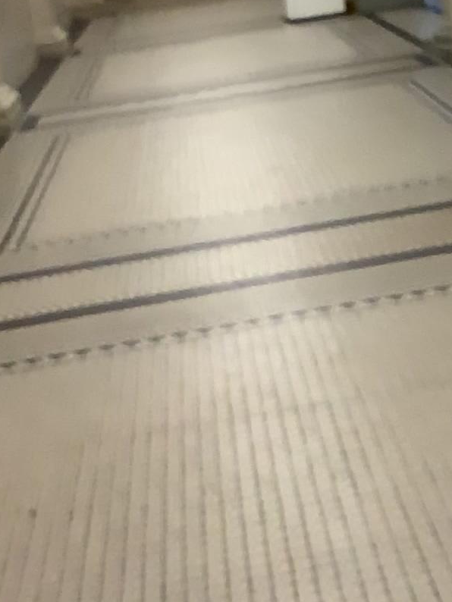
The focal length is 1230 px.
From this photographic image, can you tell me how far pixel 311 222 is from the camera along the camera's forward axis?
4.91m

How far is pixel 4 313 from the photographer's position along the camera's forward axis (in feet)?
14.8

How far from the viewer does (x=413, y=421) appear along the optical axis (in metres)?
3.15

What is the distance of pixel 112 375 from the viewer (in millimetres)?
3799

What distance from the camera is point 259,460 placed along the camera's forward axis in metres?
3.09
